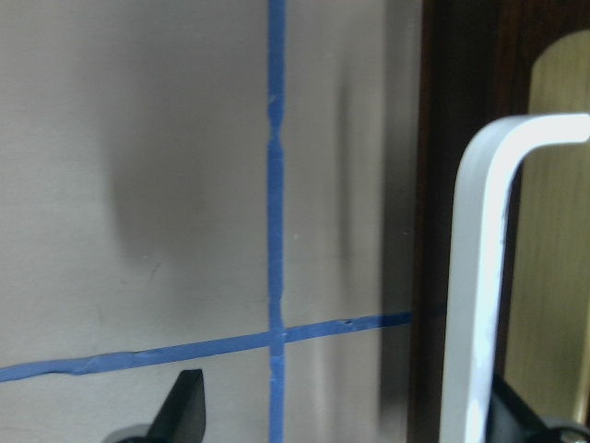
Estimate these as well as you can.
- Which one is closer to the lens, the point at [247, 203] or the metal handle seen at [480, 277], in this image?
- the metal handle seen at [480, 277]
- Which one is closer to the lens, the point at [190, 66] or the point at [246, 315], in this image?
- the point at [190, 66]
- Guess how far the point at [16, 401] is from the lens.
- 0.236 m
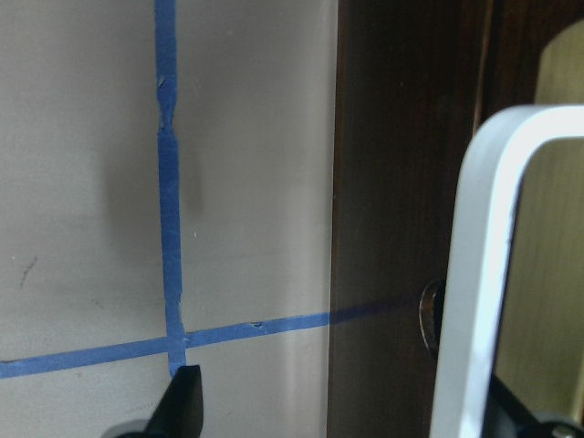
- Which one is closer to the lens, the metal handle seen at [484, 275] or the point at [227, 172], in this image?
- the metal handle seen at [484, 275]
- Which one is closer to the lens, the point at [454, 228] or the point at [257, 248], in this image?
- the point at [454, 228]
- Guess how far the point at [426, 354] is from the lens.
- 0.188 m
